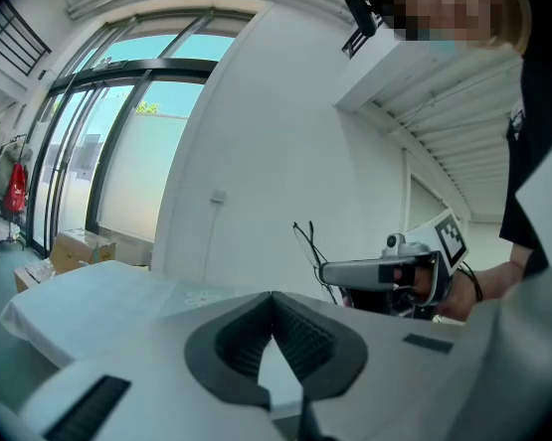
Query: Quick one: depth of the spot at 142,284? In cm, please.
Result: 51 cm
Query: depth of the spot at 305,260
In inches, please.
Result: 45 in
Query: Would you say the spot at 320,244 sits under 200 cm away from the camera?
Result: yep
